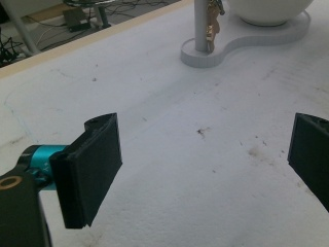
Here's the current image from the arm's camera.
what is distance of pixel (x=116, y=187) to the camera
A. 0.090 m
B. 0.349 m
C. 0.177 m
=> C
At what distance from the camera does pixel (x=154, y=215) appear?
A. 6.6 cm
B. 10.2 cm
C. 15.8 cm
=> C
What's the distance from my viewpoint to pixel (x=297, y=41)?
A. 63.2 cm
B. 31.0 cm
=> B
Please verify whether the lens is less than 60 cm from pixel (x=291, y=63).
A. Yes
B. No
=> A
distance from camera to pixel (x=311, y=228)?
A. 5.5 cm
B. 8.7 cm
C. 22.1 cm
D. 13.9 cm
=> D
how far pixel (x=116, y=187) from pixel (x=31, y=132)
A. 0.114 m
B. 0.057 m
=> A
